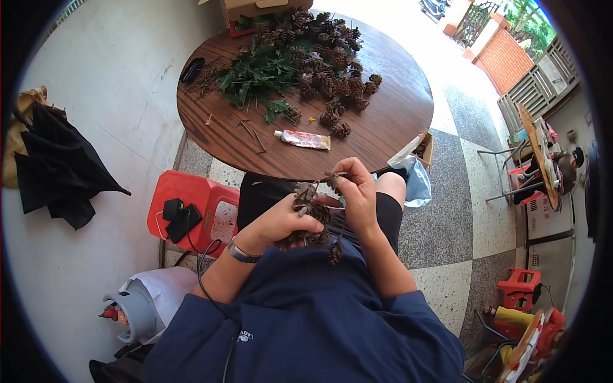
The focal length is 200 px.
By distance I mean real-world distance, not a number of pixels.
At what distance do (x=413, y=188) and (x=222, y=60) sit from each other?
102.4 cm

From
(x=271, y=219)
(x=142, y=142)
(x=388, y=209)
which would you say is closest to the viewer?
(x=271, y=219)

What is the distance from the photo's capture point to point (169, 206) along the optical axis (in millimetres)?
572

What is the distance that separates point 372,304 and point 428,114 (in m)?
0.538

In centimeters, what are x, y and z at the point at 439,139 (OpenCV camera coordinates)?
(113.3, -43.8, 126.8)

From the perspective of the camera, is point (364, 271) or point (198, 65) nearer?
point (364, 271)

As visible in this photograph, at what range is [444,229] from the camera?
108.6 cm

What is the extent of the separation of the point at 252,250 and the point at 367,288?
229 millimetres

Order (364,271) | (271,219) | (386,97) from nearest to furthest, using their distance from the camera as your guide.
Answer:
(271,219)
(364,271)
(386,97)

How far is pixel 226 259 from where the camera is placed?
1.055 ft

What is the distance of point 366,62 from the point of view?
50.8 cm

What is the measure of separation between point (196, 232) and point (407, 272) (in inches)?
25.86

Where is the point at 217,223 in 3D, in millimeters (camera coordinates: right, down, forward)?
(-494, 184, 1066)

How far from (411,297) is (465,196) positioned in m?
1.357

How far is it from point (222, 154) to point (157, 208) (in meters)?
0.465

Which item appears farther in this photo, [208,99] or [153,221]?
[153,221]

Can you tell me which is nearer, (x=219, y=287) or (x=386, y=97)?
(x=219, y=287)

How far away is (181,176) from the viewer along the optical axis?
2.148 ft

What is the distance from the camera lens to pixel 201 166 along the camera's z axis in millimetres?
1151

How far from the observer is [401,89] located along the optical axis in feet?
1.595

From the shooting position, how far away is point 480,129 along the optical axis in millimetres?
1307

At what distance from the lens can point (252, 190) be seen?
592 millimetres

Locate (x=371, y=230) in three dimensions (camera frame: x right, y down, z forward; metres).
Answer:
(0.117, 0.064, 0.311)
